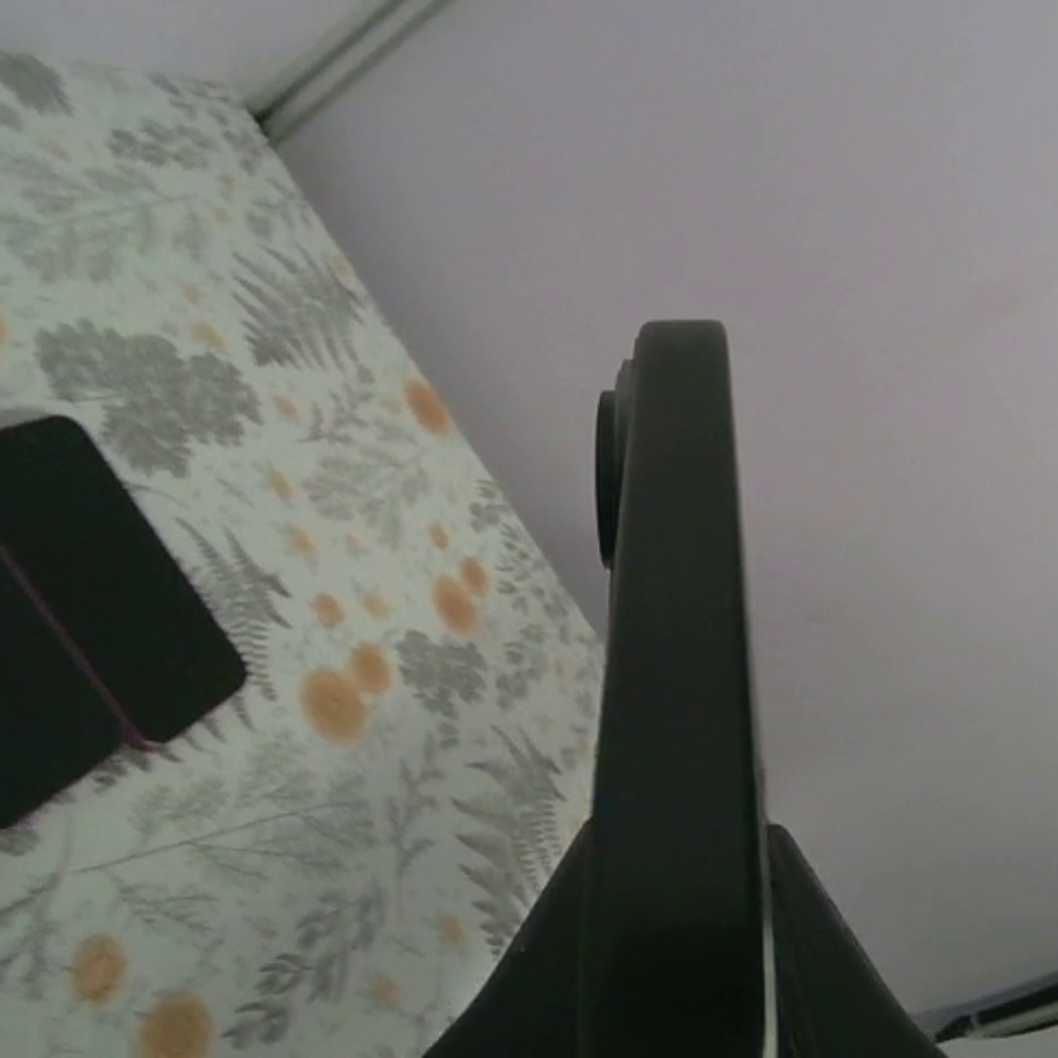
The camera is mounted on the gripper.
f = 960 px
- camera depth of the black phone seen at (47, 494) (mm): 397
